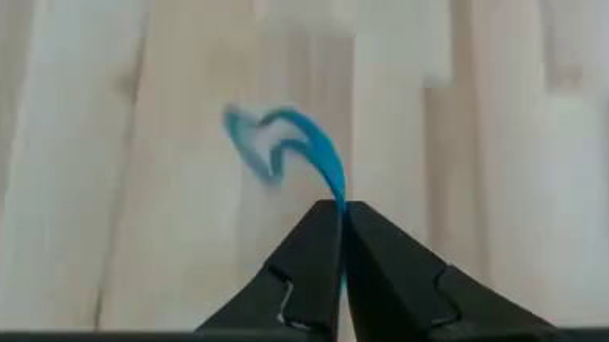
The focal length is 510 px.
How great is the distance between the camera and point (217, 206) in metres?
0.200

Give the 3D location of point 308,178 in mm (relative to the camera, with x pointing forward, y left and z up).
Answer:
(206, -1, -3)

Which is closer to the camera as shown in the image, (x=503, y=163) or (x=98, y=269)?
(x=98, y=269)

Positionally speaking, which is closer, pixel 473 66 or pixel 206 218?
pixel 206 218

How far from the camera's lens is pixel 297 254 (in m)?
0.079

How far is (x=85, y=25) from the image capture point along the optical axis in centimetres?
20.7

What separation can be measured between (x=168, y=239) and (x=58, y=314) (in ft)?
0.155

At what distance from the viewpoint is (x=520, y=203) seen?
21.3 centimetres

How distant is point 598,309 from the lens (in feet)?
0.684

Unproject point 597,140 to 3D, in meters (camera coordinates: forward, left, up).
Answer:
(0.220, -0.127, 0.013)

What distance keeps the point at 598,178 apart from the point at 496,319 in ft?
0.614

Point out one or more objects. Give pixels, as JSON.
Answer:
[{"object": "thin blue rubber band", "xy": [294, 148]}]

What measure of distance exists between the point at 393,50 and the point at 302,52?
0.039 meters

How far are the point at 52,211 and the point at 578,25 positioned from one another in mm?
238

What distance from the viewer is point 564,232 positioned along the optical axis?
212 millimetres

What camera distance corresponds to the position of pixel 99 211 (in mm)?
196

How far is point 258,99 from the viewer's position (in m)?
0.209
